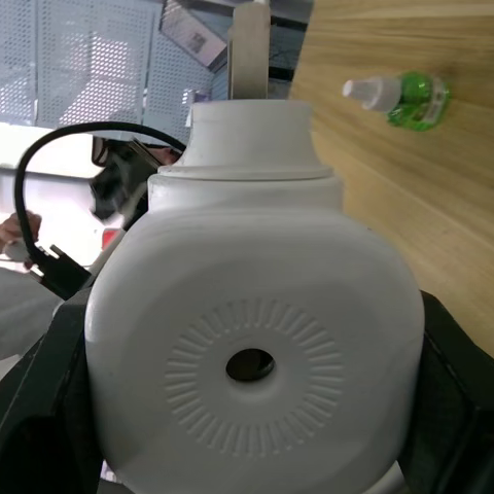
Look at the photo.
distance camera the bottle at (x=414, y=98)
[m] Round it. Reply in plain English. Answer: The camera sees the bottle at (x=414, y=98) at a depth of 0.33m.
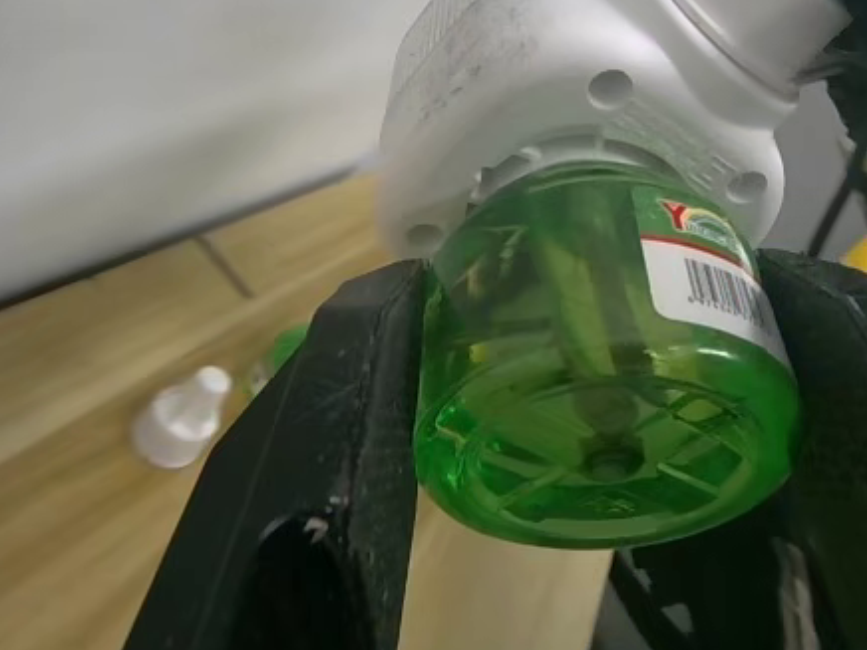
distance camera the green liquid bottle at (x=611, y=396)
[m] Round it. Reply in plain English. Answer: The camera sees the green liquid bottle at (x=611, y=396) at a depth of 0.07m.
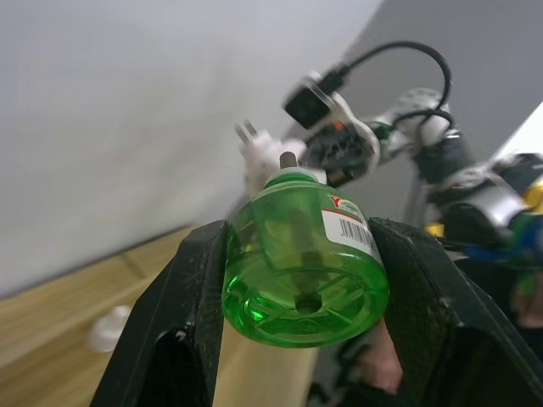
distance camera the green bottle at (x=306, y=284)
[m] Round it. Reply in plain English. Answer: The camera sees the green bottle at (x=306, y=284) at a depth of 0.08m.
